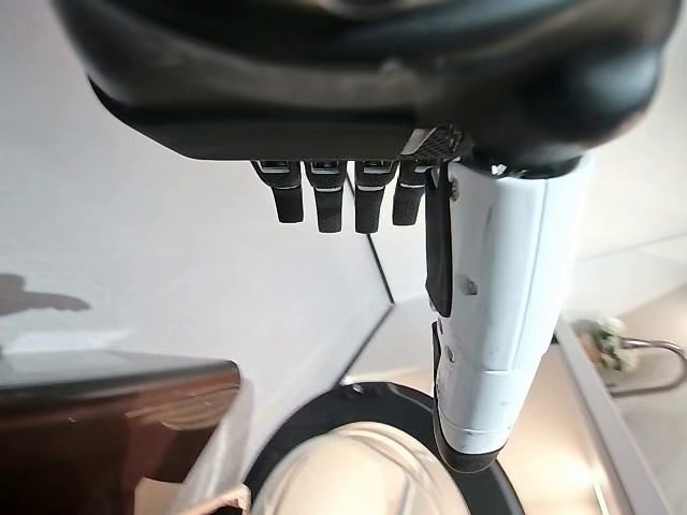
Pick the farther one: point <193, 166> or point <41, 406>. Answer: point <193, 166>
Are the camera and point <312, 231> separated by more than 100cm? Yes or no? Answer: yes
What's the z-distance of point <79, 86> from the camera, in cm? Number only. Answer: 69.2
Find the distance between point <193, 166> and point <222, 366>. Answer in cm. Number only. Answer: 64.7
